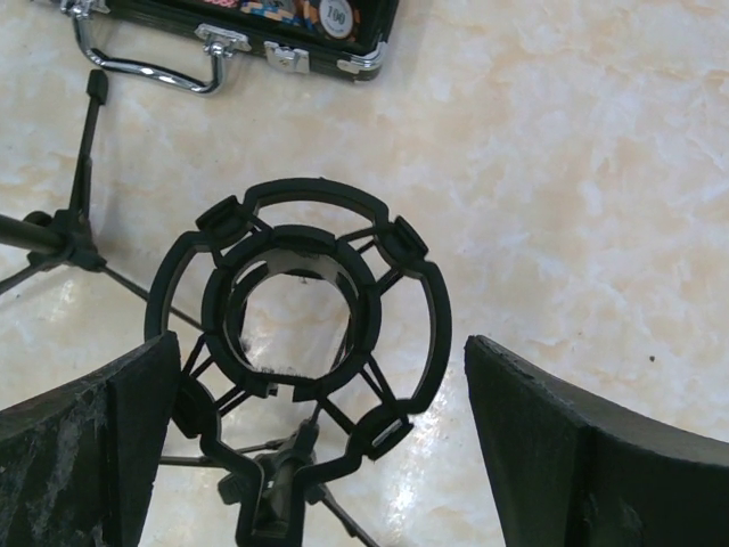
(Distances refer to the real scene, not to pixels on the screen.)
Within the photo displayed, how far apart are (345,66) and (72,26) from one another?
0.653 ft

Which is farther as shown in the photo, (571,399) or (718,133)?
(718,133)

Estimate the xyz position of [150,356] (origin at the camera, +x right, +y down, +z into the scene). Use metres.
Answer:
(-0.054, 0.021, 0.121)

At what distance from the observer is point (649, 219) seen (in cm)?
35.1

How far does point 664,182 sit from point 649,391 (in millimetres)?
144

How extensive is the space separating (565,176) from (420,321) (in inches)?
5.64

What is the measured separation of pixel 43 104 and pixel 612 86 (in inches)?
15.70

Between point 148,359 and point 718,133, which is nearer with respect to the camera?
point 148,359

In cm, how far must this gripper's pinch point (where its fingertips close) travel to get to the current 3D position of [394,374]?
19.0

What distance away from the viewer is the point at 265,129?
33.7 cm

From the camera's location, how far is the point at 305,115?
1.114 ft

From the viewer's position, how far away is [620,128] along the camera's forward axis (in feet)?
1.165

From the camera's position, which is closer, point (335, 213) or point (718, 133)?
point (335, 213)

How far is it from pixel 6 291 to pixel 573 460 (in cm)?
33.9

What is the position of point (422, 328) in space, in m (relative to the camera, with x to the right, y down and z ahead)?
(0.038, 0.037, 0.334)

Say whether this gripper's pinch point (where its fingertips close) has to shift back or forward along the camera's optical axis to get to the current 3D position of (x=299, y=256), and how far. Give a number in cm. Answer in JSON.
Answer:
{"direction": "forward", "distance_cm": 2.5}

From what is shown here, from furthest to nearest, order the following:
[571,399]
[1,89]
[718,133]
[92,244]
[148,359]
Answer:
[718,133] > [1,89] > [92,244] > [148,359] > [571,399]

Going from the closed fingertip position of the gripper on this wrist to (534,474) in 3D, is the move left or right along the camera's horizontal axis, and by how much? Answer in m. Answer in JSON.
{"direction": "right", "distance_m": 0.047}

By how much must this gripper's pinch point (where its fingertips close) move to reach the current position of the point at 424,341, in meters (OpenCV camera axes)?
(0.052, 0.024, 0.185)

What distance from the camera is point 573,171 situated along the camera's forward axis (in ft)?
1.149

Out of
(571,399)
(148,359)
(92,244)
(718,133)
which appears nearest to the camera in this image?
(571,399)

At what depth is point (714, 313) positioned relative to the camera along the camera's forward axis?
1.146 feet

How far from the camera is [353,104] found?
34.2cm

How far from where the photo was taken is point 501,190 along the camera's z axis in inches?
13.59

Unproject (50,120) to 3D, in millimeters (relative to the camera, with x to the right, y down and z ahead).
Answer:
(-217, -106, 326)

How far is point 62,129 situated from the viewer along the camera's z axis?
0.326m

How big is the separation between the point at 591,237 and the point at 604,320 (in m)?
0.057
